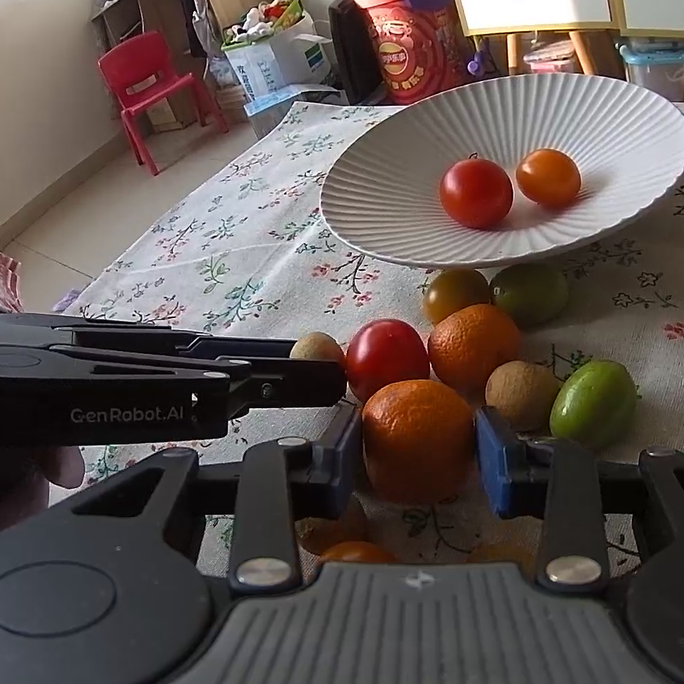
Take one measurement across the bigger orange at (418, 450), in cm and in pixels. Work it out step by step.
True size ~ 3.4 cm
Endpoints: (418, 379), (418, 504)
Size in the image = 504 - 379 = 125 px
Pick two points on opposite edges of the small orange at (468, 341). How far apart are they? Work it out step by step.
True size ~ 2.7 cm
Endpoints: (446, 318), (495, 369)
Size in the image = sqrt((495 - 446)**2 + (369 - 318)**2) = 71 px
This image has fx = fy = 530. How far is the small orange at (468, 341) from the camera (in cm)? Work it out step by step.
Distance from the camera = focal length * true size / size in the image = 530 * 2.7 / 71 = 20.2 cm
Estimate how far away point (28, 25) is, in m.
1.62
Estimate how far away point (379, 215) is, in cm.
28.4
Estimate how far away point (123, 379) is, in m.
0.12
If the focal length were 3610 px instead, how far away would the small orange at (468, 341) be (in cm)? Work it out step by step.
Distance from the camera = focal length * true size / size in the image = 3610 * 2.7 / 71 = 137.3 cm
